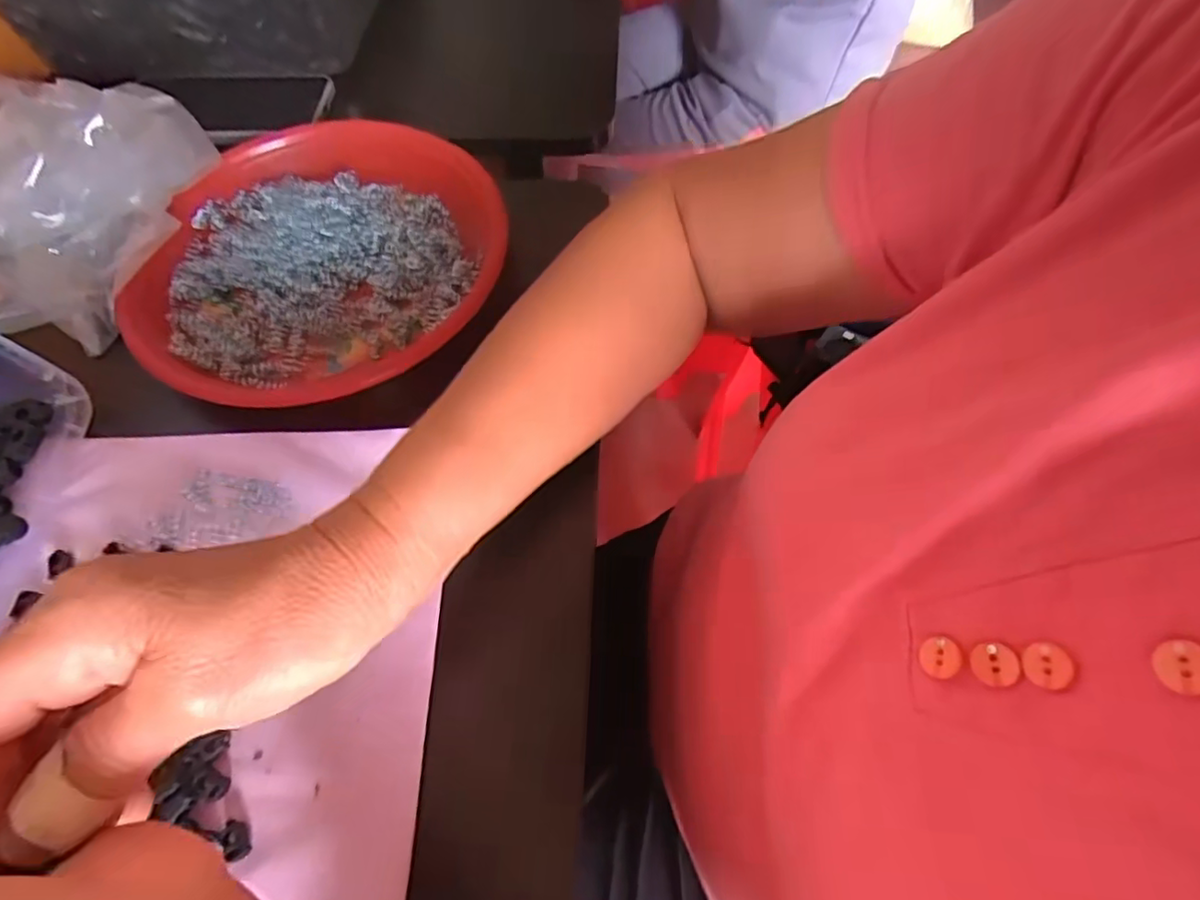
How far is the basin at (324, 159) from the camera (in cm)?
38.9
